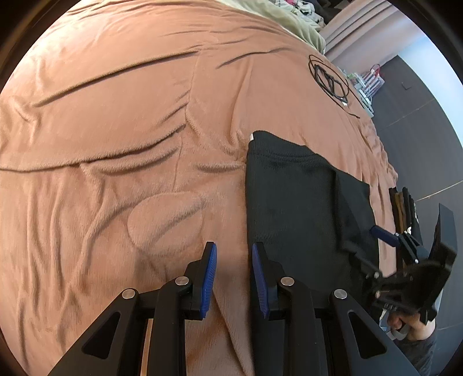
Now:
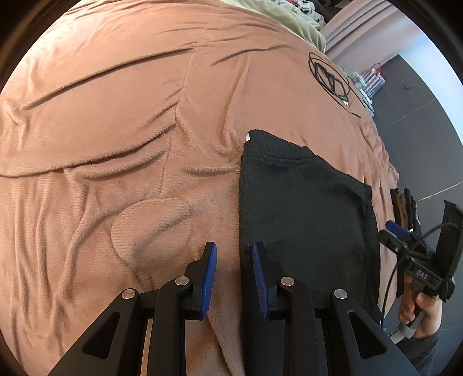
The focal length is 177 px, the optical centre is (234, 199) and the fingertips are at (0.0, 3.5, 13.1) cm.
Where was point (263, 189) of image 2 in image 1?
[267, 184]
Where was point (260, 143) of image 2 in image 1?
[263, 142]
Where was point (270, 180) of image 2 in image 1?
[272, 176]
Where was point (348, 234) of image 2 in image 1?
[348, 232]
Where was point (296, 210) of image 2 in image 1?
[298, 205]
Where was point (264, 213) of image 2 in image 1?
[268, 208]
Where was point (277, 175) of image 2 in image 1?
[279, 172]
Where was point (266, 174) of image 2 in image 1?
[268, 170]
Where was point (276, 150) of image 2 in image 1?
[278, 149]
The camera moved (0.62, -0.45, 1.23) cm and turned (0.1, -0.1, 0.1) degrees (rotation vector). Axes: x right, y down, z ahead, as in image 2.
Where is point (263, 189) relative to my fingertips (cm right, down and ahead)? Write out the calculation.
Match in image 1: (267, 184)
Lens distortion: small
Corrected for the turn = (267, 184) rotated by (-0.1, 0.1, -0.1) degrees = (267, 184)
Disparity in y = 184 - 189 = -5 px, too small to triangulate
Depth by eye ≈ 14.4 cm
Right of the camera = (x - centre x) * depth / focal length = (263 - 234) * 14.4 / 177 = 2.4 cm
Down from the camera = (y - centre y) * depth / focal length = (189 - 199) * 14.4 / 177 = -0.8 cm
Offset = (right, down, depth) - fingertips = (2.4, -0.8, 14.4) - (0.0, 3.5, 13.1) = (2.4, -4.3, 1.3) cm
If I closed now, would that point be between the fingertips? no
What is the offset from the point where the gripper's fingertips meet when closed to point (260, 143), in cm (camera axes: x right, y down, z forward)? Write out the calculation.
Match in image 1: (263, 142)
Lens distortion: small
Corrected for the turn = (263, 142) rotated by (-0.1, 0.1, -0.1) degrees = (263, 142)
Disparity in x = 263 - 260 = 3 px, too small to triangulate
Depth by eye ≈ 15.2 cm
Right of the camera ≈ 2.3 cm
Down from the camera ≈ -5.0 cm
Offset = (right, down, depth) - fingertips = (2.3, -5.0, 15.2) - (0.0, 3.5, 13.1) = (2.3, -8.5, 2.1) cm
If I closed now, would that point be between the fingertips? no
